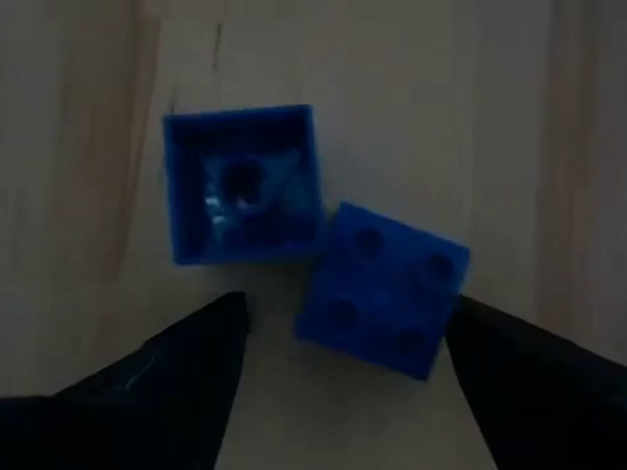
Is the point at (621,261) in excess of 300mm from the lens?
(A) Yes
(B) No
(B)

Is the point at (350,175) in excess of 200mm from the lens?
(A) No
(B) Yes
(A)

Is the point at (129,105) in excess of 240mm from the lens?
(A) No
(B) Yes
(A)

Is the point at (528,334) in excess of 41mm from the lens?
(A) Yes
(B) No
(A)

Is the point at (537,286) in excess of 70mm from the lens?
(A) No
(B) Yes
(B)

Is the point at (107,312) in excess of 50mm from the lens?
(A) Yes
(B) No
(A)

